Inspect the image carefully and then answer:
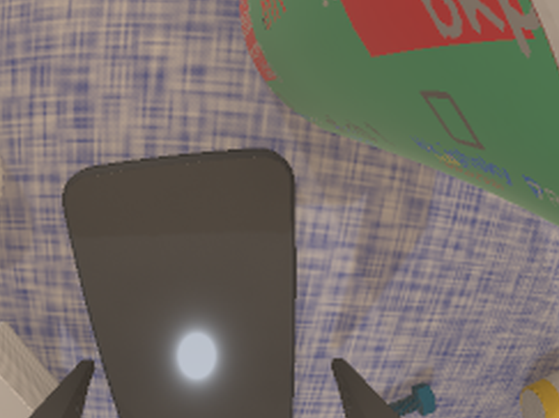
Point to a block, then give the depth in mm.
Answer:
(1,377), 103 mm

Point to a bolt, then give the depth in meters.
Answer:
(417, 400), 0.152 meters

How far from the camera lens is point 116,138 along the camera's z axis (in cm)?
11.4

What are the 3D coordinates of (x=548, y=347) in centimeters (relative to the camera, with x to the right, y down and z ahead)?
(14.1, 6.1, 17.1)

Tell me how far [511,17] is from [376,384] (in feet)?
0.532

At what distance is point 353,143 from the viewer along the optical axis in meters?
0.127

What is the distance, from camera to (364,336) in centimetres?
14.7

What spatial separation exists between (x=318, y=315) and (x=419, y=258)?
0.139 ft

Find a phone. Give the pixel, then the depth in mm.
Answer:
[194,308], 124 mm

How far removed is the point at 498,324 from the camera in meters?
0.159

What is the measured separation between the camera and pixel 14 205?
112mm

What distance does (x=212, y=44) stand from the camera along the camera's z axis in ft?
0.367

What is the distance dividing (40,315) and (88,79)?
0.273ft

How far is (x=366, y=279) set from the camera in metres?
0.141

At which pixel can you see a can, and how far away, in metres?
(534, 53), 0.019 metres

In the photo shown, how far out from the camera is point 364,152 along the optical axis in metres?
0.128

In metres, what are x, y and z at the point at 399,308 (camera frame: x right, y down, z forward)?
(0.046, 0.036, 0.147)

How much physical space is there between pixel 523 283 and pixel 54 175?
18.4 cm
